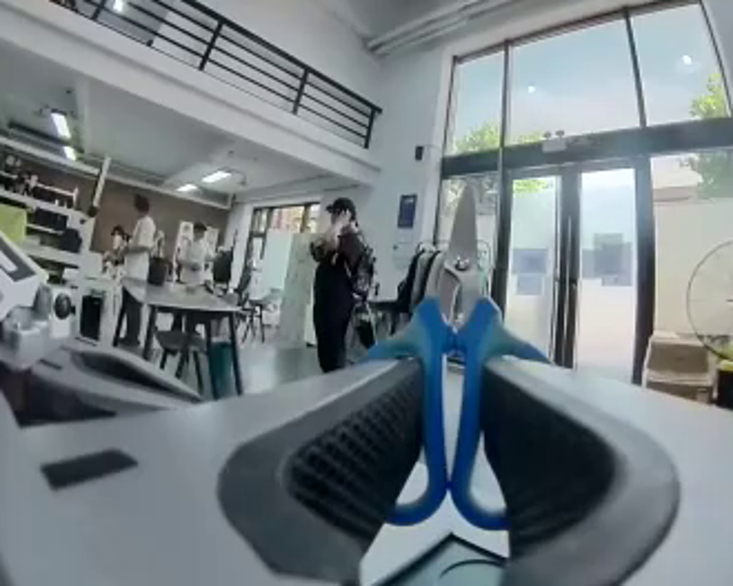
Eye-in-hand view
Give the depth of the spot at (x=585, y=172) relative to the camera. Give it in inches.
~117.3 inches

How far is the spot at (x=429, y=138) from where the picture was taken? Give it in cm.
~429.6 centimeters

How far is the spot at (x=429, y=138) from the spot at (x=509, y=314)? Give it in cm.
~264.1 centimeters

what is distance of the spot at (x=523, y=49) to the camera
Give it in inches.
~136.0 inches

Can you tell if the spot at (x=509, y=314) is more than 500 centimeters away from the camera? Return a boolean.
false

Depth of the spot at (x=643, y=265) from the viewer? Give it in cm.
~258.3 centimeters

